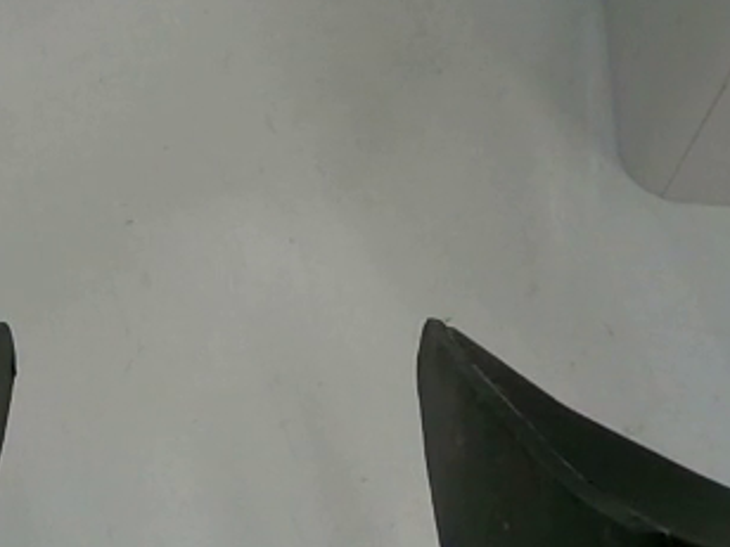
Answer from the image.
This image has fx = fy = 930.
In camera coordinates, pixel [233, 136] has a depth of 0.419 meters.
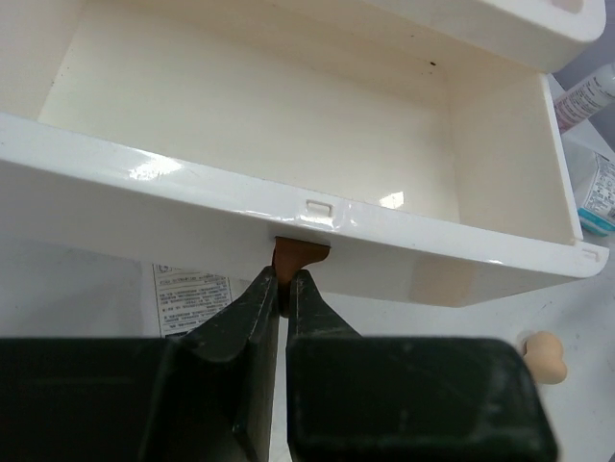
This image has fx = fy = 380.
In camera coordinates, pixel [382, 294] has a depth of 0.193 meters.
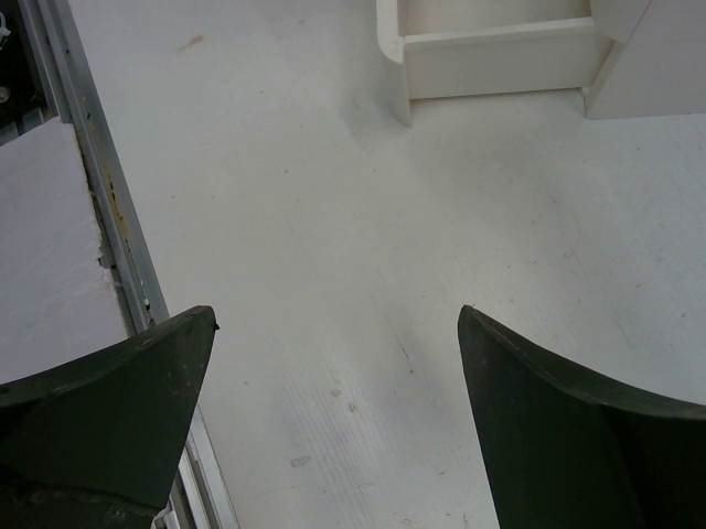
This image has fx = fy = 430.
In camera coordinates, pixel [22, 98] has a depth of 0.424 meters.
